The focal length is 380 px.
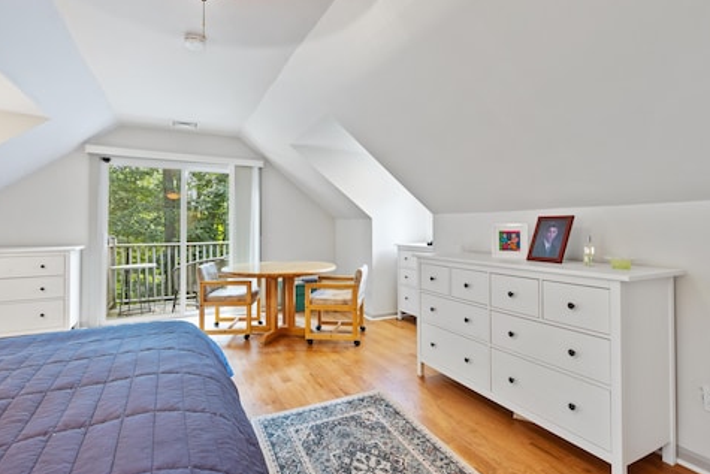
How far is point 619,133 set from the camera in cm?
171

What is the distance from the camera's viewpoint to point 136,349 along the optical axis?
5.11 ft

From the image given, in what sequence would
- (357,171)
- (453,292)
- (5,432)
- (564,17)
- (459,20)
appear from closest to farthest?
(5,432), (564,17), (459,20), (453,292), (357,171)

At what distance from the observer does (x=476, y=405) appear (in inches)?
96.2

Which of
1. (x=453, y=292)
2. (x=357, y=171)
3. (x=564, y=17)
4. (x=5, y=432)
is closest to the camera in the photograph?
(x=5, y=432)

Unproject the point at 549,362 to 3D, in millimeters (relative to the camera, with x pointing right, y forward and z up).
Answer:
(988, 1940, -630)

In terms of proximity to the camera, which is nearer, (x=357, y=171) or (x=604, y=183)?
(x=604, y=183)

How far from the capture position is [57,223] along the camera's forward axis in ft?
13.5

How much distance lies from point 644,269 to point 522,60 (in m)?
1.14

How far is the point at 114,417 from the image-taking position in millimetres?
1040

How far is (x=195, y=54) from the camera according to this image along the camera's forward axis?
8.41ft

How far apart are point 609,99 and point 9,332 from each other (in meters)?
4.81

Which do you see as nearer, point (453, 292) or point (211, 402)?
point (211, 402)

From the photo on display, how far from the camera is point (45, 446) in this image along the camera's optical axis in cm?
93

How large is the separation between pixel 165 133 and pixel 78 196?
1.13 metres

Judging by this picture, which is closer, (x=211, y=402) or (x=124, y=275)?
(x=211, y=402)

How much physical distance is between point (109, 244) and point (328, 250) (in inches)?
105

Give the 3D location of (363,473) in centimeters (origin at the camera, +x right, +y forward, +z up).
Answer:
(5, 182, -108)

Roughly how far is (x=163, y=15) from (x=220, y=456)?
219cm

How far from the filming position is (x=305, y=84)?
2.89 m

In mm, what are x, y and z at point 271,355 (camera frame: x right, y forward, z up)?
(-728, 3459, -1029)

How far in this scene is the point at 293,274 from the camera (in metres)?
3.69

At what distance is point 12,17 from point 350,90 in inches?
71.9
